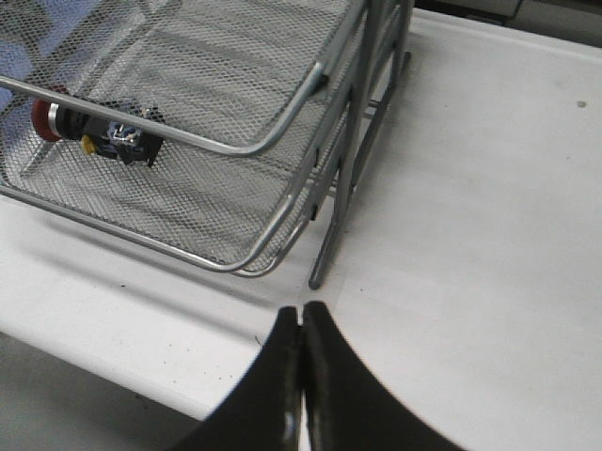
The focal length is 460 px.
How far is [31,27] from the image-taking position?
1.131 feet

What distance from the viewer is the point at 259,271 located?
31.9cm

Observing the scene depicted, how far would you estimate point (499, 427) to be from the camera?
311 millimetres

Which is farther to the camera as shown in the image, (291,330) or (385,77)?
(385,77)

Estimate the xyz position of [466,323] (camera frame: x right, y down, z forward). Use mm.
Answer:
(125, 81, 347)

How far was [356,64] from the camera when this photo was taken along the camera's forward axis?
0.284 metres

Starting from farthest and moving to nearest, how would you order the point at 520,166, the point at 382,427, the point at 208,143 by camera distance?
the point at 520,166, the point at 208,143, the point at 382,427

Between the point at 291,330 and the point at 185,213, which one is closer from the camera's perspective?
the point at 291,330

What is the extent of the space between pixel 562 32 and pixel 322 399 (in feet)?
1.855

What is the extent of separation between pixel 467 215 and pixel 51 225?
1.166 ft

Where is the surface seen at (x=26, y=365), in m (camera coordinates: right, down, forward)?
(-0.634, 0.354, 1.092)

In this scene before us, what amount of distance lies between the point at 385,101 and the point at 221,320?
251 millimetres

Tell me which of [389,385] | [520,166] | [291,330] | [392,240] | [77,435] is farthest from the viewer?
[77,435]

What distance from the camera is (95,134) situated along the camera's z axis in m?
0.286

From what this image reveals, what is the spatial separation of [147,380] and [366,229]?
0.204m

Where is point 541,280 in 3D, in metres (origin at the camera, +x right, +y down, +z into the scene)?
(0.189, 0.051, 0.364)

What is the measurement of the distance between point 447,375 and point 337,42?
238 mm

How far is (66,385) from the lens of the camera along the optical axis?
1.060 m

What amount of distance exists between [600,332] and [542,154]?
0.541 feet

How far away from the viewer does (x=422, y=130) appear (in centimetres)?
44.5

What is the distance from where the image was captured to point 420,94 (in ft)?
1.539

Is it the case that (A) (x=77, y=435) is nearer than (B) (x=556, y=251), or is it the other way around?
(B) (x=556, y=251)

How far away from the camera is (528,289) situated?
0.360m
